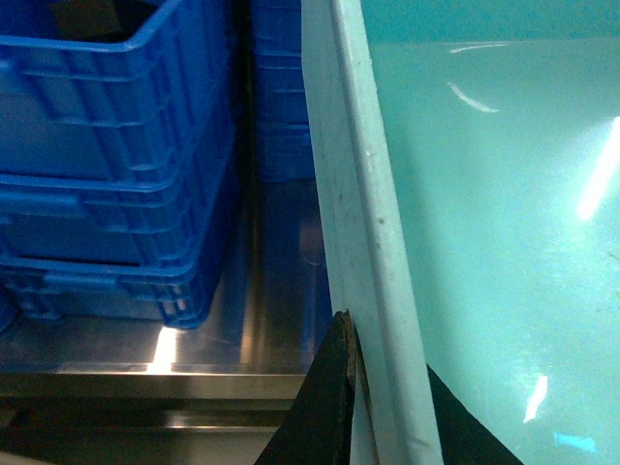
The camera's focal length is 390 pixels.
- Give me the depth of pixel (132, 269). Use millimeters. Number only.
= 552
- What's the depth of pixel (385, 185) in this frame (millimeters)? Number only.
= 63
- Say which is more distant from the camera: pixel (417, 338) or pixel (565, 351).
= pixel (565, 351)
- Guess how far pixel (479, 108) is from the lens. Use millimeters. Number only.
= 175
